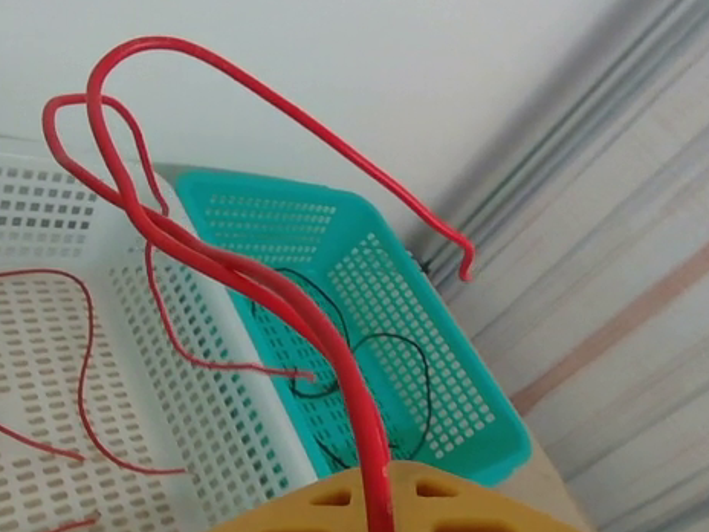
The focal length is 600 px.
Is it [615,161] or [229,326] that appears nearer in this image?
[229,326]

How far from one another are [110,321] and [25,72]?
0.208 metres

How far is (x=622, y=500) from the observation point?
759 mm

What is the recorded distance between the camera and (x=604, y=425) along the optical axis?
0.778 m

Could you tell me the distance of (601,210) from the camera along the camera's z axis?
0.788m

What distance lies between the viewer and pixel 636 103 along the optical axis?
2.491 feet

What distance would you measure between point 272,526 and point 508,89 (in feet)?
2.640

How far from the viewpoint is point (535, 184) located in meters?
0.844

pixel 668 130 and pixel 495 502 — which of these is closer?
pixel 495 502

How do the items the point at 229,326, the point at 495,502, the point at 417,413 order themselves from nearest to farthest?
the point at 495,502, the point at 229,326, the point at 417,413

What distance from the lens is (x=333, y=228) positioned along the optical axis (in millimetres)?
703

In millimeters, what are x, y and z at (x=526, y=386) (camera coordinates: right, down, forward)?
(250, 174, 855)

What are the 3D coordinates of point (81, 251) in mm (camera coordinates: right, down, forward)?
(-233, -12, 516)

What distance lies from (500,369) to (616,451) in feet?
0.641

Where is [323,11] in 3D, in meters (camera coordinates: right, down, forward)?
(-0.029, -0.237, 0.558)

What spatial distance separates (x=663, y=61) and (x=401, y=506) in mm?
819

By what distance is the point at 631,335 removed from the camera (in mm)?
758

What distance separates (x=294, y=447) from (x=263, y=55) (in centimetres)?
36.3

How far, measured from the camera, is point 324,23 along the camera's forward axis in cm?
57.0

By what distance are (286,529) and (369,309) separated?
2.020 feet

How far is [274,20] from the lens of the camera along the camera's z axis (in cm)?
54.1

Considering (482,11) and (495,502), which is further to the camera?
(482,11)

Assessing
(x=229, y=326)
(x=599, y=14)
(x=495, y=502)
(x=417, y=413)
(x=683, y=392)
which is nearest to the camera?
(x=495, y=502)
